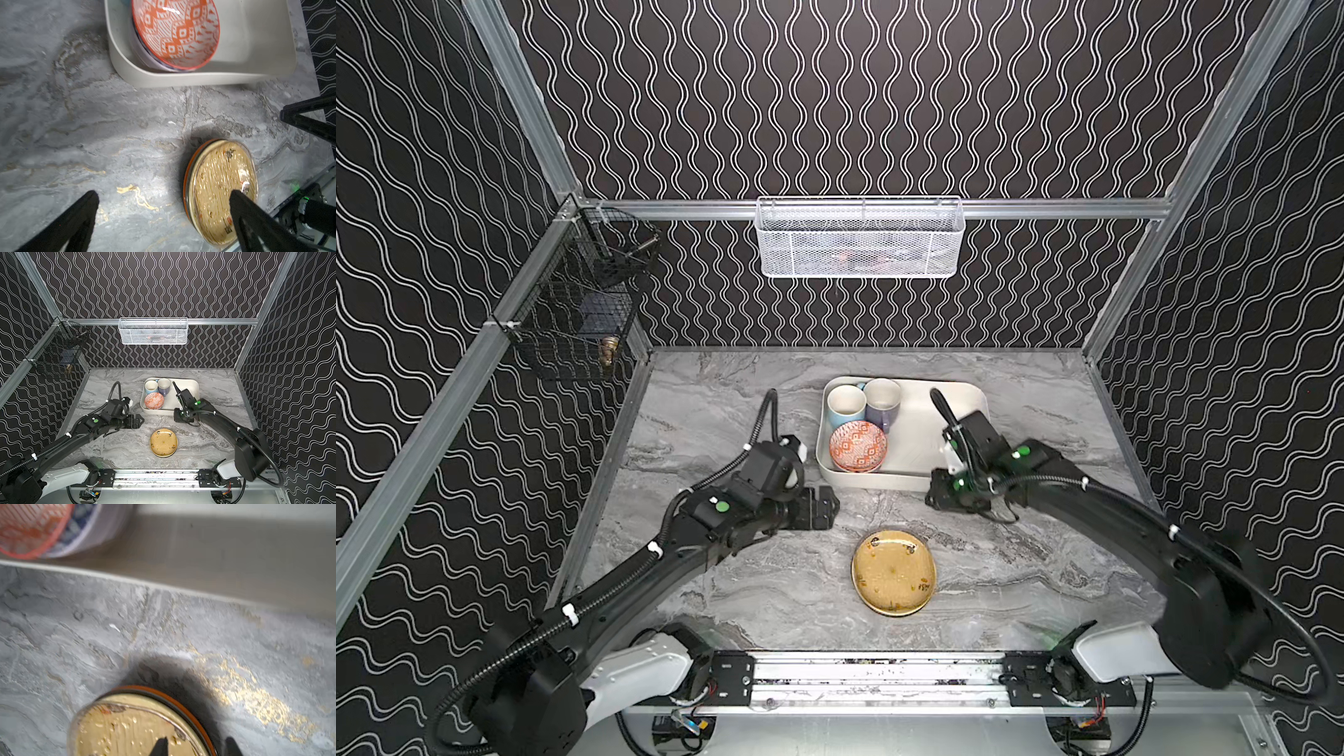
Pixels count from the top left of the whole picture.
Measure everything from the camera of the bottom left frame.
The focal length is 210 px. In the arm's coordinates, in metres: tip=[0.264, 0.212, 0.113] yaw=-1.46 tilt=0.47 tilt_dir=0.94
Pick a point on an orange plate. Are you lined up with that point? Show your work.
Orange plate: pixel (185, 711)
Spot straight below the gripper: (233, 671)
Error right in the image ≈ -0.037 m
Error up in the image ≈ -0.030 m
Image right, in the arm's axes = (cos(yaw), sin(yaw)) = (cos(-1.46), sin(-1.46)) = (0.111, -0.994)
Image up, in the arm's axes = (-sin(yaw), cos(yaw)) = (0.994, 0.111)
Move = error right × image right + error up × image up = -0.037 × (0.111, -0.994) + (-0.030) × (0.994, 0.111) = (-0.034, 0.033) m
New position = tip + move = (0.264, 0.212) + (-0.034, 0.033) = (0.230, 0.245) m
Length of the move = √((-0.034)² + 0.033²) = 0.047 m
Lined up (within 0.02 m)? 0.047 ≥ 0.02, so no
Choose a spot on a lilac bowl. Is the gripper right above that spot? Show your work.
Lilac bowl: pixel (114, 513)
Spot straight below the gripper: (233, 671)
Error right in the image ≈ -0.075 m
Error up in the image ≈ 0.116 m
Image right, in the arm's axes = (cos(yaw), sin(yaw)) = (cos(-1.46), sin(-1.46)) = (0.111, -0.994)
Image up, in the arm's axes = (-sin(yaw), cos(yaw)) = (0.994, 0.111)
Move = error right × image right + error up × image up = -0.075 × (0.111, -0.994) + 0.116 × (0.994, 0.111) = (0.107, 0.087) m
New position = tip + move = (0.264, 0.212) + (0.107, 0.087) = (0.371, 0.299) m
Length of the move = √(0.107² + 0.087²) = 0.138 m
Lined up (within 0.02 m)? 0.138 ≥ 0.02, so no
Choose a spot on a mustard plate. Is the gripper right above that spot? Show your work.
Mustard plate: pixel (117, 746)
Spot straight below the gripper: (233, 671)
Error right in the image ≈ -0.111 m
Error up in the image ≈ -0.079 m
Image right, in the arm's axes = (cos(yaw), sin(yaw)) = (cos(-1.46), sin(-1.46)) = (0.111, -0.994)
Image up, in the arm's axes = (-sin(yaw), cos(yaw)) = (0.994, 0.111)
Move = error right × image right + error up × image up = -0.111 × (0.111, -0.994) + (-0.079) × (0.994, 0.111) = (-0.091, 0.102) m
New position = tip + move = (0.264, 0.212) + (-0.091, 0.102) = (0.173, 0.314) m
Length of the move = √((-0.091)² + 0.102²) = 0.137 m
Lined up (within 0.02 m)? 0.137 ≥ 0.02, so no
